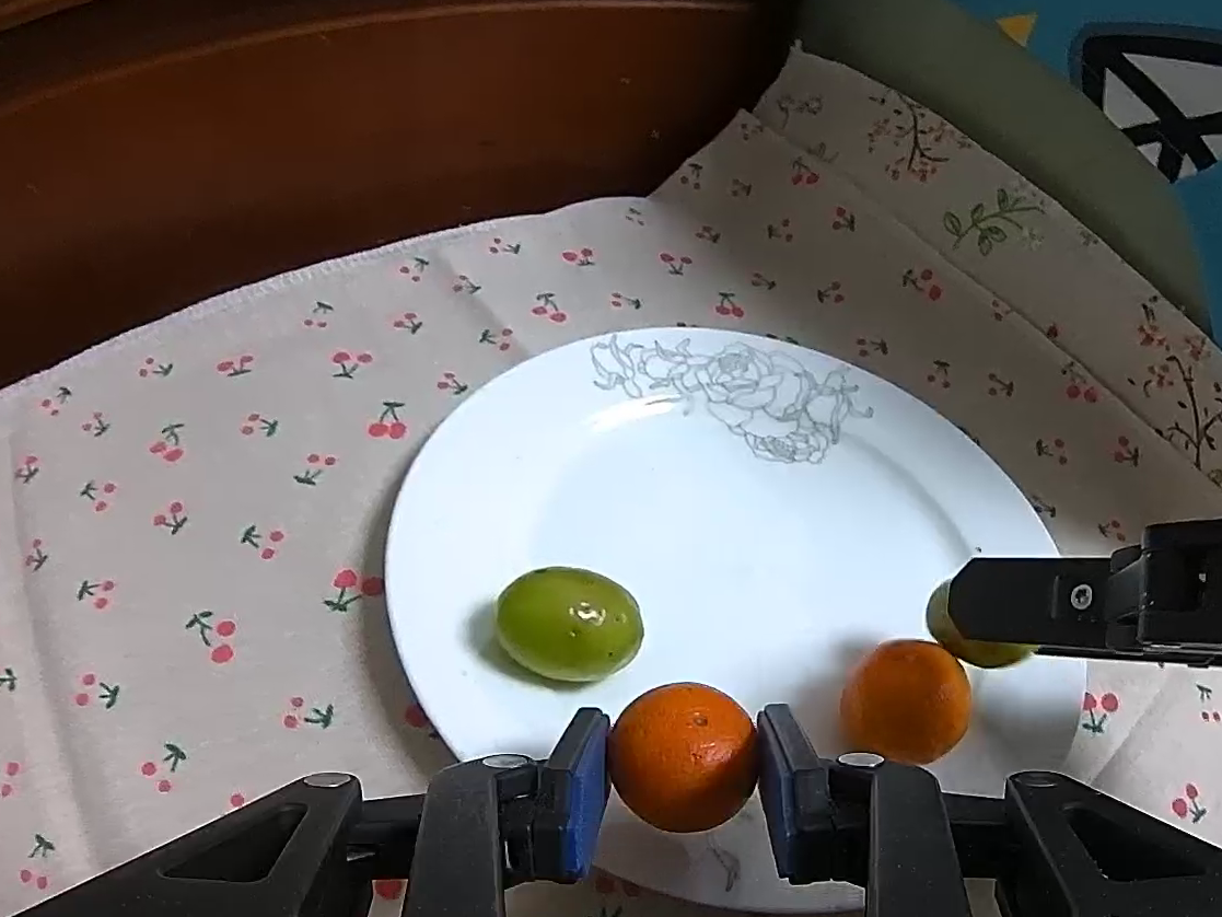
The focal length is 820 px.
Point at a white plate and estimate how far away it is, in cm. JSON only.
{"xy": [744, 542], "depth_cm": 24.3}
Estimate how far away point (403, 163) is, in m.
0.314
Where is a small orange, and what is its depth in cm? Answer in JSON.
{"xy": [904, 701], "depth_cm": 18.6}
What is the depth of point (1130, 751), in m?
0.215
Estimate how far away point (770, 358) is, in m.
0.292
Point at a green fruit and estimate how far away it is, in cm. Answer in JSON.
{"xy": [569, 624], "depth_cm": 18.8}
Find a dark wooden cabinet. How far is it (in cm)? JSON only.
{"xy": [306, 60], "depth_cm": 25.6}
